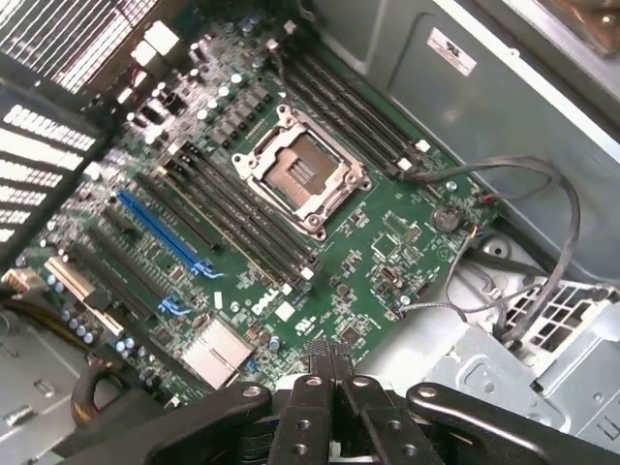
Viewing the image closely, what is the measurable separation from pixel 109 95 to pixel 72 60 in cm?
4.7

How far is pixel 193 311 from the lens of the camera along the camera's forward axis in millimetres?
322

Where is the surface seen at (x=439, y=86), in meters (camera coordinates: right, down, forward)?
(0.084, -0.098, 0.245)

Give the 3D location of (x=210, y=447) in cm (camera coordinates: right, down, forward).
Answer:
(-2.3, 4.8, 8.7)

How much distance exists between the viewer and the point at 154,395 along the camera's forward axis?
31.9 cm

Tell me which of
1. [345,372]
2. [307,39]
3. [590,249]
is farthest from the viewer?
[307,39]

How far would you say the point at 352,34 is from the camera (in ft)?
0.92

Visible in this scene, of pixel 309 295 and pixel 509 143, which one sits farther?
pixel 309 295

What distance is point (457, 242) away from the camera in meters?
0.31

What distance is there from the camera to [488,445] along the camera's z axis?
3.38 inches

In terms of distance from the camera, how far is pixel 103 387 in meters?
0.29

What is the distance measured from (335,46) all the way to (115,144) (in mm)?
204

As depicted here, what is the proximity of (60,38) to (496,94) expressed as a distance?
0.27m

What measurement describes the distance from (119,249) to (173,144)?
101mm

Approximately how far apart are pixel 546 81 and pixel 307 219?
18.8 cm

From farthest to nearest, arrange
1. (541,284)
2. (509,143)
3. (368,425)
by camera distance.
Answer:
(541,284) → (509,143) → (368,425)

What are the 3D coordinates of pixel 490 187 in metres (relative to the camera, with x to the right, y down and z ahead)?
(0.146, -0.040, 0.305)

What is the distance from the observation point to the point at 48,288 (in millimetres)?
325

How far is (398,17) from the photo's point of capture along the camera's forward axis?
0.721 ft

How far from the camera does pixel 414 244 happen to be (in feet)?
1.03

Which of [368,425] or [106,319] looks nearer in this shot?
[368,425]

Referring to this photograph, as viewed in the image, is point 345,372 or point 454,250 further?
point 454,250

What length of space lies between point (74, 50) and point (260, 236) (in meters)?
0.19
